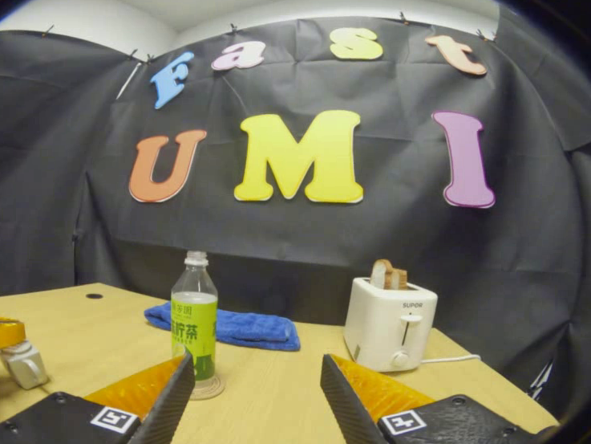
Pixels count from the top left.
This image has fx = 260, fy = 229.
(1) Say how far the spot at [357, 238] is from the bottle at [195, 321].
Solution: 46.0 centimeters.
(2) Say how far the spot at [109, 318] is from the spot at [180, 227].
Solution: 39.0 centimeters.
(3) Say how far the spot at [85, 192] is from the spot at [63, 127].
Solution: 43.9 centimeters.
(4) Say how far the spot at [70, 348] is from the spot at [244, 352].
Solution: 35.3 centimeters.
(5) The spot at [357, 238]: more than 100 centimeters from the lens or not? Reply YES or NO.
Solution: NO.
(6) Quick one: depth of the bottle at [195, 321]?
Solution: 27.4 centimeters.
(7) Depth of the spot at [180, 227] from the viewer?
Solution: 75.8 centimeters.
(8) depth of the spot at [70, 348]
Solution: 27.7 centimeters.
